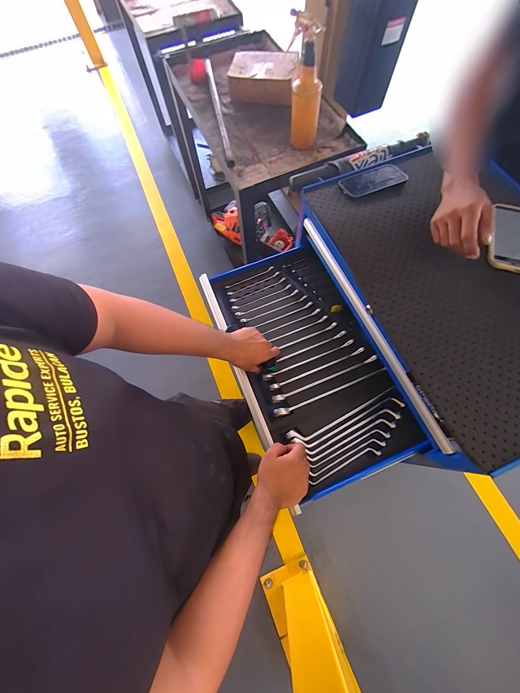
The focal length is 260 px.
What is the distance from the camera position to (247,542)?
1.321 ft

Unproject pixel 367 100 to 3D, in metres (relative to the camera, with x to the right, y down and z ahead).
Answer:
(0.479, -1.094, 1.161)

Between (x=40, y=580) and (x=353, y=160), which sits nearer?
(x=40, y=580)

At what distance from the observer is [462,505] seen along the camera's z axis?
134.5 cm

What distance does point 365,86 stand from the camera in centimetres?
112.2

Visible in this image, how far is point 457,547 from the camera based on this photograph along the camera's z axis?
1245mm

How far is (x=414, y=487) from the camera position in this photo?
1.504 metres

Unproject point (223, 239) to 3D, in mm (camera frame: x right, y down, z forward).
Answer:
(-251, -740, 1800)

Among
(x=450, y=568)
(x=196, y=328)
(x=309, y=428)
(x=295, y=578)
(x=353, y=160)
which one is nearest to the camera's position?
(x=196, y=328)

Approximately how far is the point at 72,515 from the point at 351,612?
156.0 centimetres

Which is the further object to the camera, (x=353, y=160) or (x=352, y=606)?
(x=352, y=606)

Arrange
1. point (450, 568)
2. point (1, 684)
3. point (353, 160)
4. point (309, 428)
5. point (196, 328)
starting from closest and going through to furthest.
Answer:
point (1, 684) → point (196, 328) → point (309, 428) → point (353, 160) → point (450, 568)

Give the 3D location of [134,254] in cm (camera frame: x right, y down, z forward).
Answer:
(-90.1, -66.0, 187.7)

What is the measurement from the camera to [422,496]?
146.8 cm

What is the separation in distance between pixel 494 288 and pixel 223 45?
153.6 centimetres

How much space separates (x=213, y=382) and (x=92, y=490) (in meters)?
1.279

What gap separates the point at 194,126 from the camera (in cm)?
210.2

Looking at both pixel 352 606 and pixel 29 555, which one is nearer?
pixel 29 555

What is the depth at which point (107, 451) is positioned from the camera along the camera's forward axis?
0.697 feet

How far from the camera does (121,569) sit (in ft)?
0.605

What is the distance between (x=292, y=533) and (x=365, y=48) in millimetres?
2119

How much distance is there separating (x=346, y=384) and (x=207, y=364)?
0.977 m

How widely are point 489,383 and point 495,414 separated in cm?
5.4
